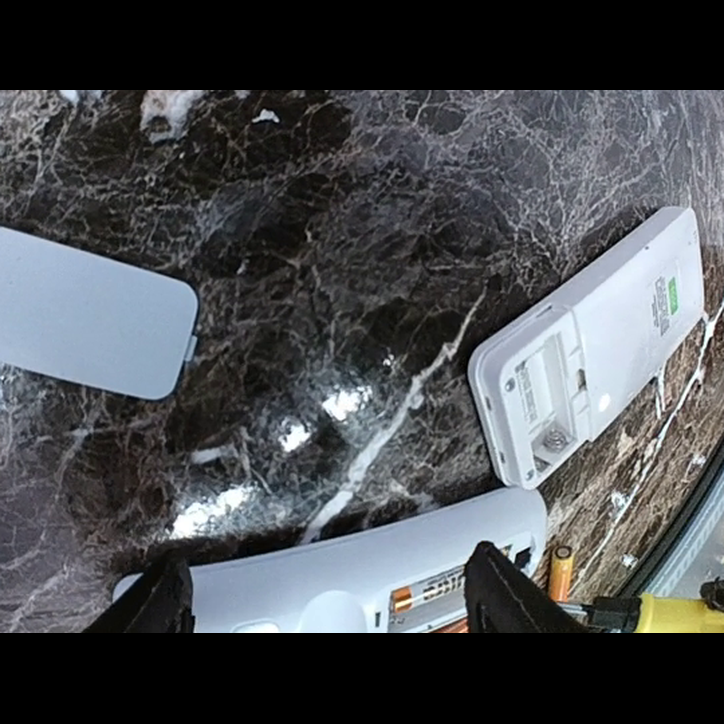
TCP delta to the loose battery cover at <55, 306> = left by 2.2 inches, then up by 2.2 inches, then forward by 0.6 inches
